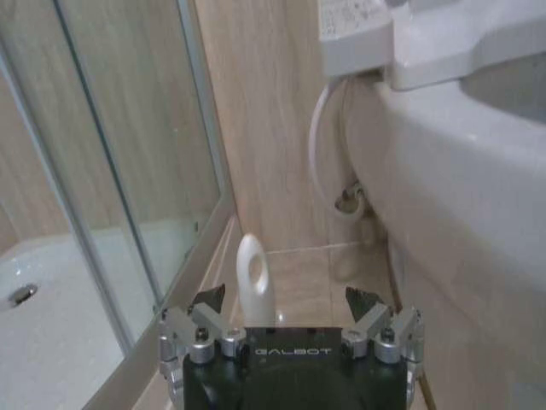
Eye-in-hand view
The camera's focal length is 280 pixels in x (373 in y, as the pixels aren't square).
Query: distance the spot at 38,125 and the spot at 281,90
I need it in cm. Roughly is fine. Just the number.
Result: 51
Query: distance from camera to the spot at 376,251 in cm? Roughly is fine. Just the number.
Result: 74
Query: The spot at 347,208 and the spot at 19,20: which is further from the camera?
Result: spot at 347,208
